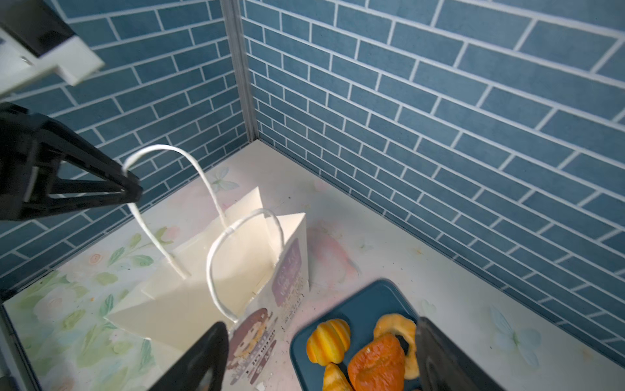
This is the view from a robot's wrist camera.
in gripper frame, up/down to the yellow ridged roll at x=328, y=341? (Unit: mm) Format: JSON Positive means up.

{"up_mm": -314}

hmm, the yellow ridged roll at x=328, y=341... left of my hand or right? Format: JSON

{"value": "right"}

How far is it, along the gripper's heading, from the fingertips to the yellow ridged roll at x=328, y=341? (Unit: mm) Format: JSON

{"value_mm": 202}

